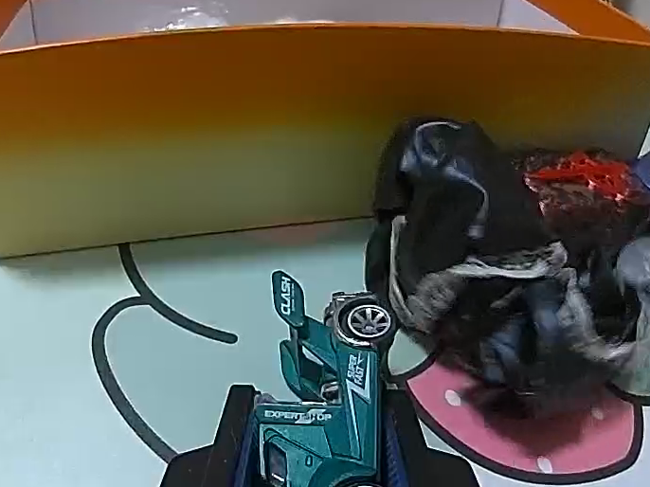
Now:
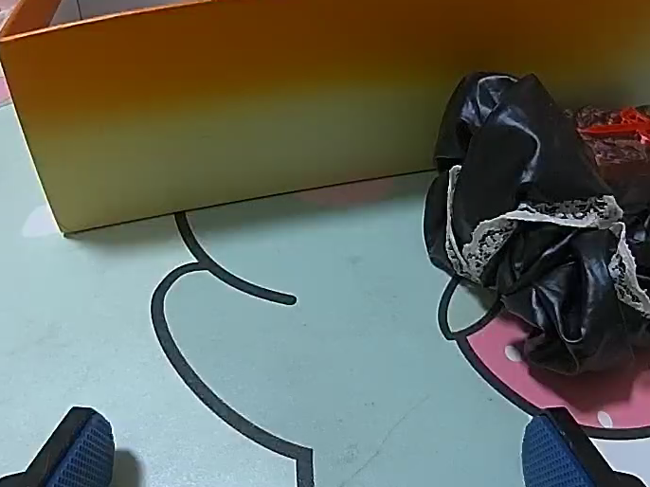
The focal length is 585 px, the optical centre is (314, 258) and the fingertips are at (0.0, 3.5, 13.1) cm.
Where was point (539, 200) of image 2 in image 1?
[488, 252]
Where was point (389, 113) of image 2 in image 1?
[338, 154]
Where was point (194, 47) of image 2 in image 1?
[139, 81]
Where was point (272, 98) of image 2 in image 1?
[218, 137]
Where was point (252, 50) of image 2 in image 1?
[200, 91]
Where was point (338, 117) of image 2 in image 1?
[285, 157]
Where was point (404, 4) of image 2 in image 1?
[358, 53]
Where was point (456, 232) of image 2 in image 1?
[400, 283]
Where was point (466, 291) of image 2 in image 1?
[408, 337]
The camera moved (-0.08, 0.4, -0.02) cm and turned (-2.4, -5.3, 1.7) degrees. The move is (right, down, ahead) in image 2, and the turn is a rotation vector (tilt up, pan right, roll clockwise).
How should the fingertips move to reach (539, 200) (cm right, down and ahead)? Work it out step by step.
Same point in image 1: (488, 252)
Lens distortion: too large to triangulate
Estimated depth ≈ 12.3 cm
Right of the camera ≈ 5.0 cm
Down from the camera ≈ -1.3 cm
From the fingertips = (right, down, depth) - fingertips = (5.0, -1.3, 12.3) - (0.0, 3.5, 13.1) = (5.0, -4.8, -0.8) cm
Would closing now pinch that exact spot? no
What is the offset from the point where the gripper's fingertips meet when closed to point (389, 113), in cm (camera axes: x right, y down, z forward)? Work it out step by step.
Same point in image 1: (338, 154)
Lens distortion: too large to triangulate
Estimated depth ≈ 16.6 cm
Right of the camera = (x - centre x) × depth / focal length = (389 - 314) × 16.6 / 585 = 2.1 cm
Down from the camera = (y - centre y) × depth / focal length = (113 - 258) × 16.6 / 585 = -4.1 cm
From the fingertips = (right, down, depth) - fingertips = (2.1, -4.1, 16.6) - (0.0, 3.5, 13.1) = (2.1, -7.6, 3.5) cm
Would closing now pinch that exact spot? no
